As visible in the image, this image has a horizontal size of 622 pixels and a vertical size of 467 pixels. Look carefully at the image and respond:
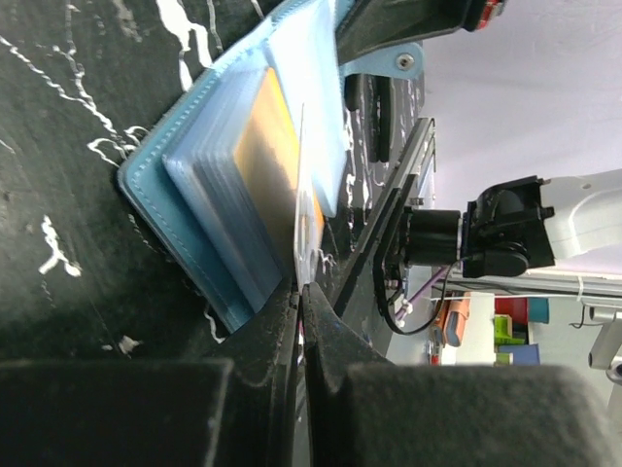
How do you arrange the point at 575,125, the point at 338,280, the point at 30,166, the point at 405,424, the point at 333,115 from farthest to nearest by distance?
the point at 575,125, the point at 338,280, the point at 333,115, the point at 30,166, the point at 405,424

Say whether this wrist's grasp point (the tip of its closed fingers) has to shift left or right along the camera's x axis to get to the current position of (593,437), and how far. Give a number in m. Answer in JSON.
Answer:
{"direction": "right", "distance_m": 0.025}

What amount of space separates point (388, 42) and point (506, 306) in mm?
3410

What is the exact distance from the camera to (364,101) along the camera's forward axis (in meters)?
0.33

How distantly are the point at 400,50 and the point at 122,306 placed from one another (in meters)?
0.20

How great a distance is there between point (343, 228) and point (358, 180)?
49 mm

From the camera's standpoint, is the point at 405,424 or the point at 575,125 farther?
the point at 575,125

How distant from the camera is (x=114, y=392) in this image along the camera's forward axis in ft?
0.10

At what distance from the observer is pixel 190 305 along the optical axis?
141mm

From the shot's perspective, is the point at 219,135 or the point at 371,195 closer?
the point at 219,135

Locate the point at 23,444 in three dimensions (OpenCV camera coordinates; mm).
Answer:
(-21, 15, 29)

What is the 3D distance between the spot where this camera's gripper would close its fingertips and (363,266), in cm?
20.7

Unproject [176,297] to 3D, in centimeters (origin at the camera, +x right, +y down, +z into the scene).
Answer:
(-4.3, 2.1, 13.5)

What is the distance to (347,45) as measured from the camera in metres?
0.22

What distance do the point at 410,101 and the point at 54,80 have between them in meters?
0.47

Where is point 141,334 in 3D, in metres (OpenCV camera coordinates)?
(-0.049, 0.029, 0.121)

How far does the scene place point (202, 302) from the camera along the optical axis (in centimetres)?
14.7

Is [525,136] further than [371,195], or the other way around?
[525,136]

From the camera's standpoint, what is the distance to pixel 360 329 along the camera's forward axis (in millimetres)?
349

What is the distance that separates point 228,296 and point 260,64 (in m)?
0.09

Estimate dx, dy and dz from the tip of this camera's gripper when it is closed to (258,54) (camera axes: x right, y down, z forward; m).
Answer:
(-0.016, -0.085, 0.007)

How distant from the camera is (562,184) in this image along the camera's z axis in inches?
15.11

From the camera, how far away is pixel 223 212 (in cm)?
12.9

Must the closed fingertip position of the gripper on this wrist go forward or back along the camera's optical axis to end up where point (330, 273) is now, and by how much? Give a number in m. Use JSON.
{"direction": "forward", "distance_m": 0.123}

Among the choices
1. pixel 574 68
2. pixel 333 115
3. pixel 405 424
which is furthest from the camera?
pixel 574 68

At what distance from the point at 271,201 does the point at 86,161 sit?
0.06 metres

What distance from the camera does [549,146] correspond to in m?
0.64
